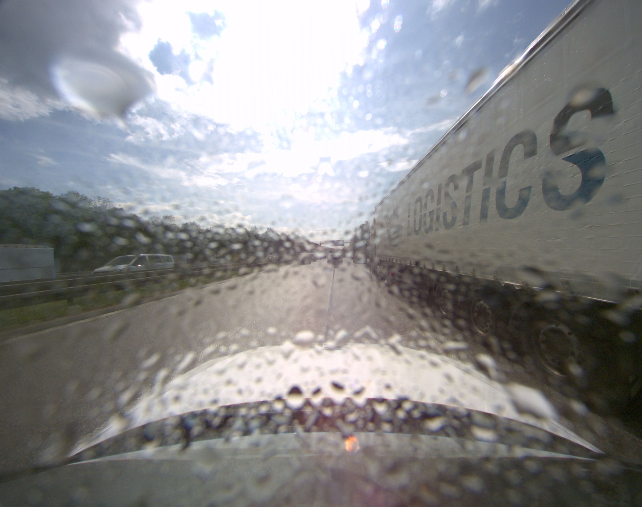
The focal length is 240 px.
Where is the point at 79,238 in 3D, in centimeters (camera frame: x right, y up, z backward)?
(-3491, 196, -3416)

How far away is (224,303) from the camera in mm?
7747

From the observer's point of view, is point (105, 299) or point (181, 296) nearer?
point (105, 299)

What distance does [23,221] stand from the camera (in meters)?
33.9

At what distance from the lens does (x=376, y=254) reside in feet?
42.8

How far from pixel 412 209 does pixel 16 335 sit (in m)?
9.81

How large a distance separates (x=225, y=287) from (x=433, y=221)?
377 inches

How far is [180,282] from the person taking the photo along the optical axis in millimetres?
11540

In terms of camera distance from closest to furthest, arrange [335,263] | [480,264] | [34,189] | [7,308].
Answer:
1. [480,264]
2. [7,308]
3. [335,263]
4. [34,189]

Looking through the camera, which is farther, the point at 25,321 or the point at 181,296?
the point at 181,296

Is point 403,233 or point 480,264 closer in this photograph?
point 480,264

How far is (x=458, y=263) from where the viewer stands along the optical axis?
459cm

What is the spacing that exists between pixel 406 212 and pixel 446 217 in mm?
2674

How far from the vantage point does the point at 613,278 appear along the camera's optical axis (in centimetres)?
201

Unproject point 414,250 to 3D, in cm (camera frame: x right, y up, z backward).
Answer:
(254, 5, -688)

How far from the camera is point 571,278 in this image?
7.74 feet

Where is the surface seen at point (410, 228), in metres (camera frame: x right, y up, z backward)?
(2.56, 0.69, -7.24)

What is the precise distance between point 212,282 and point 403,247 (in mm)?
10609

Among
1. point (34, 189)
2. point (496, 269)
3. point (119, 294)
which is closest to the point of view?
point (496, 269)

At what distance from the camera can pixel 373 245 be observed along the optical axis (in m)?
13.9

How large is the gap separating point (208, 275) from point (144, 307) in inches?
285

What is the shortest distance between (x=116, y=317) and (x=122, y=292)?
2715 mm

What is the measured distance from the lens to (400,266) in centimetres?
809
